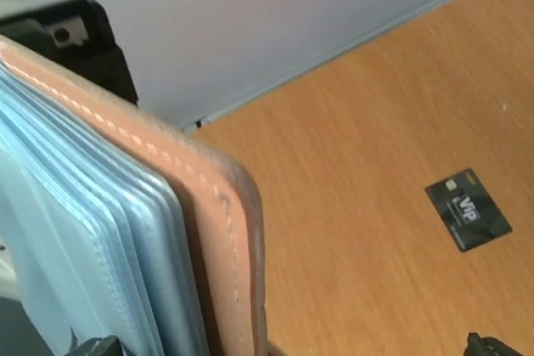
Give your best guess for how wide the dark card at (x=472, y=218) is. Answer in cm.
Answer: About 5.2 cm.
